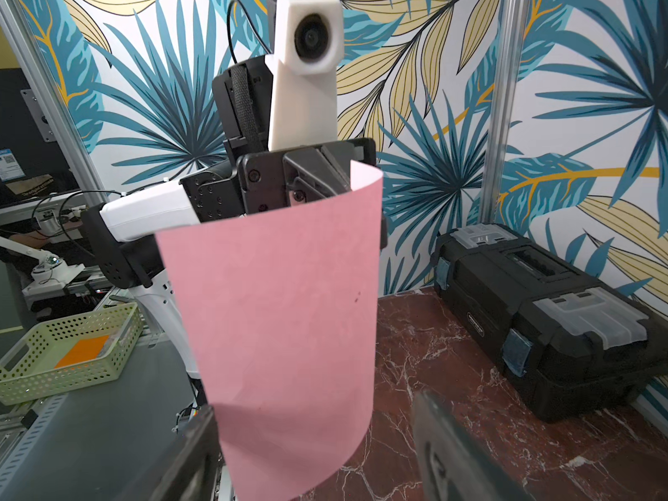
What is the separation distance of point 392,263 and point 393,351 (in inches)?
11.01

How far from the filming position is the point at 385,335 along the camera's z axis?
745 millimetres

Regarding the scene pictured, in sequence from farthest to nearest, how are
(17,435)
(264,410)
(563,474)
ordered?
(17,435) > (563,474) > (264,410)

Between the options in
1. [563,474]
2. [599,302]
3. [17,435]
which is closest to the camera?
[563,474]

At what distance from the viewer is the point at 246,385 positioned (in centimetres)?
9.0

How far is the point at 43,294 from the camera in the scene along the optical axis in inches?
42.19

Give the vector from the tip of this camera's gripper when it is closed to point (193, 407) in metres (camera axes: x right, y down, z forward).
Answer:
(-0.311, 0.280, 0.520)

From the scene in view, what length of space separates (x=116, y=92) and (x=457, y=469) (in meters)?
0.792

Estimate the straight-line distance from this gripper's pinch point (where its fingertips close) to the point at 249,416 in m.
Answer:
0.023

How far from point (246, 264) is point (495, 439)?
62.6cm

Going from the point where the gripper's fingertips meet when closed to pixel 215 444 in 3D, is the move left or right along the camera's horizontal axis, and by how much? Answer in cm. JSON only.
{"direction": "left", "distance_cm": 3.2}

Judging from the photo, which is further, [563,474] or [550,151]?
[550,151]

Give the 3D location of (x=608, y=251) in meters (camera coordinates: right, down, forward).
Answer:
(0.524, 0.002, 0.575)

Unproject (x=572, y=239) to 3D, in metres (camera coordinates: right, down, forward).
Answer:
(0.510, -0.024, 0.641)

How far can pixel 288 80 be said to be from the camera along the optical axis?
0.540 feet

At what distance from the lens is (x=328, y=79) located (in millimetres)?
174

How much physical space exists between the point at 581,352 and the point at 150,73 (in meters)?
0.915

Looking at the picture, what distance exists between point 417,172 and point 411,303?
0.346 metres

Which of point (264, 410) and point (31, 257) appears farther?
point (31, 257)

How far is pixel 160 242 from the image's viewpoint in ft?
0.228

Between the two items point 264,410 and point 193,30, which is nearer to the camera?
point 264,410

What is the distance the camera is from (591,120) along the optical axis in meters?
0.560

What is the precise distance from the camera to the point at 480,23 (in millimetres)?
644

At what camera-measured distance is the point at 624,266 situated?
1.820 ft

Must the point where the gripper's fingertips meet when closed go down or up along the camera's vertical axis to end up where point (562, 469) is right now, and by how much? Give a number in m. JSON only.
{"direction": "down", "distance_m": 0.279}

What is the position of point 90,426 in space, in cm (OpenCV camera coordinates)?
(-54.5, 36.7, 59.5)

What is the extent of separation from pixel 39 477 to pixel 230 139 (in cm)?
74.6
